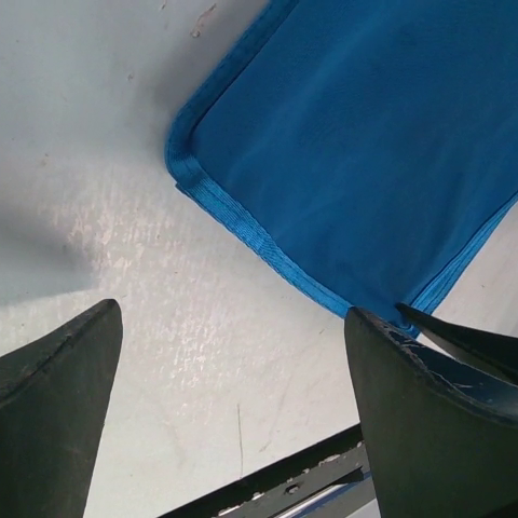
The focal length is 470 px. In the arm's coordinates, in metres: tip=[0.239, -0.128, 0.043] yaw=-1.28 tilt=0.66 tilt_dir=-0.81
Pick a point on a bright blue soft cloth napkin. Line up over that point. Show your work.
Bright blue soft cloth napkin: pixel (381, 116)
Spot straight below the gripper: (177, 264)
Error right in the image ≈ 0.100 m
Error up in the image ≈ 0.038 m
Image right, in the arm's axes = (cos(yaw), sin(yaw)) = (cos(-1.28), sin(-1.28)) = (0.287, -0.958)
Image up, in the arm's axes = (-sin(yaw), cos(yaw)) = (0.958, 0.287)
Move = error right · image right + error up · image up = 0.100 · (0.287, -0.958) + 0.038 · (0.958, 0.287) = (0.065, -0.085) m
Target = tip + move = (0.239, -0.128) + (0.065, -0.085) = (0.304, -0.213) m
Length of the move = √(0.065² + (-0.085)²) = 0.107 m
Lined up already (within 0.02 m)? 0.107 ≥ 0.02, so no
